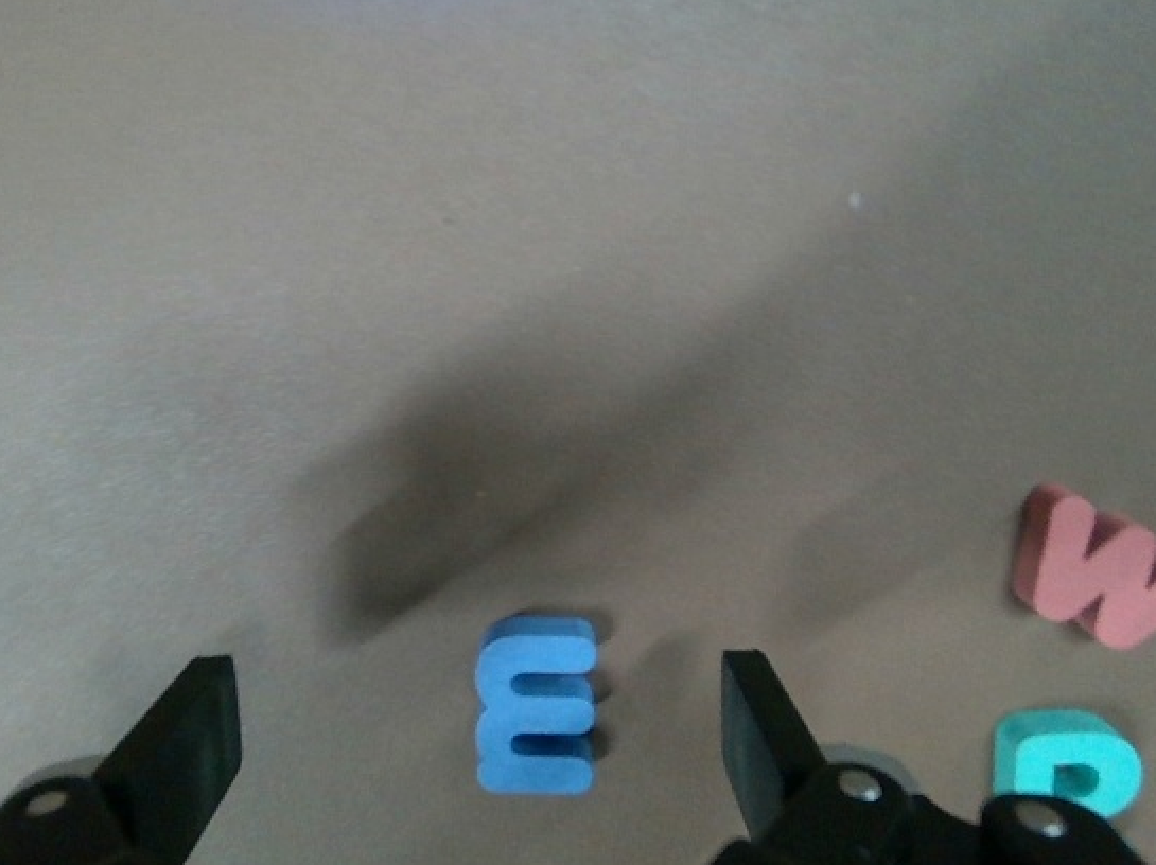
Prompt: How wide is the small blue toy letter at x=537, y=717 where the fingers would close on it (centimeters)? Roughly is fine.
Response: 2 cm

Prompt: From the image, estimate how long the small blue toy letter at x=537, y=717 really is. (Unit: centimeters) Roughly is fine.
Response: 4 cm

